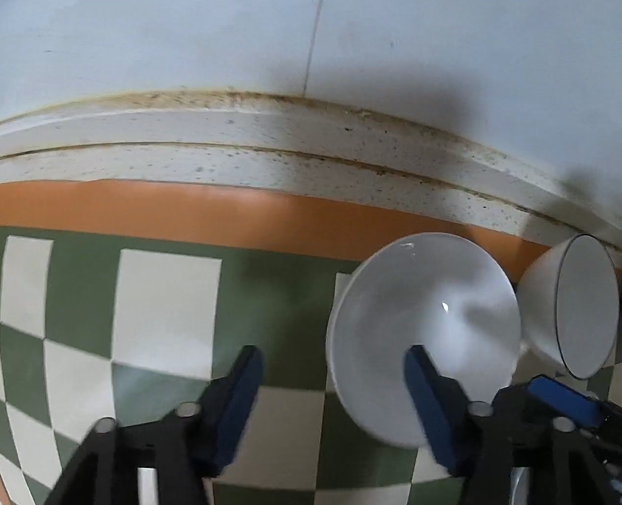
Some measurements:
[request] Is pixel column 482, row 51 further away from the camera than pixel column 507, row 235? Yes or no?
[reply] no
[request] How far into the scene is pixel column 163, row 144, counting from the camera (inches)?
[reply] 7.9
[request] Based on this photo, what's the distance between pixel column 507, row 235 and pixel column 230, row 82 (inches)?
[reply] 9.7
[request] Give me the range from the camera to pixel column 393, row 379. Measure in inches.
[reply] 7.0
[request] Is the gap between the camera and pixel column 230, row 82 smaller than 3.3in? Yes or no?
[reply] no
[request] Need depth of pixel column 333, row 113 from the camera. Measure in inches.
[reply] 7.1
